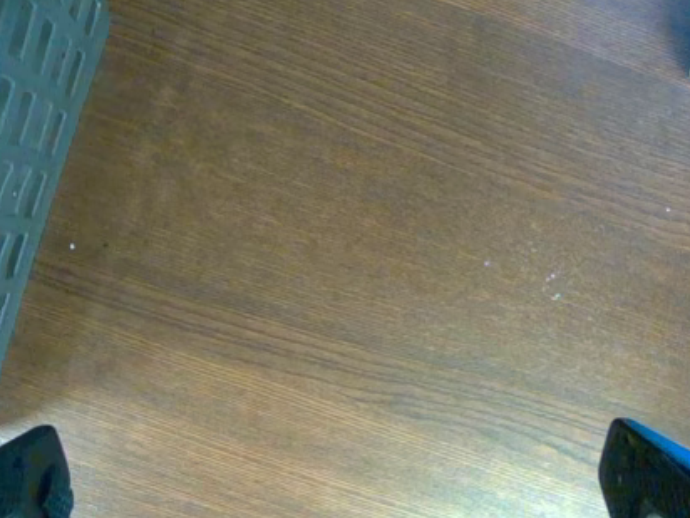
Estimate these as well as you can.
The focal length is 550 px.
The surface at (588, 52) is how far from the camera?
0.374 metres.
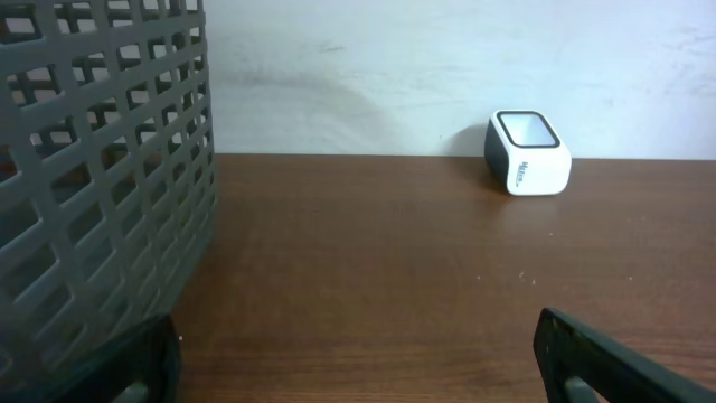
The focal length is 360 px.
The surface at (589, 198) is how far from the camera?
0.508 metres.
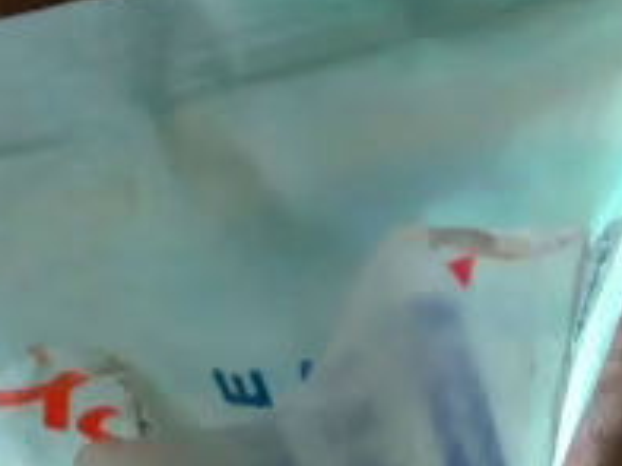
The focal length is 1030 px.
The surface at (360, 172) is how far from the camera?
0.095 metres.
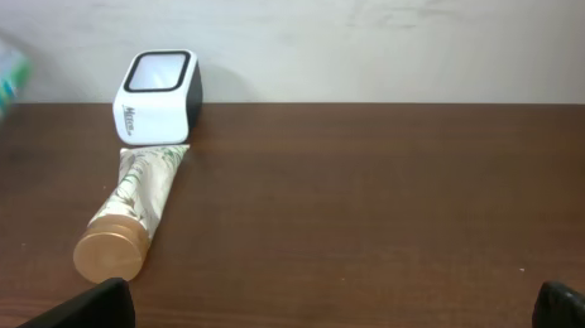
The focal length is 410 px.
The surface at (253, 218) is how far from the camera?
0.398 metres.
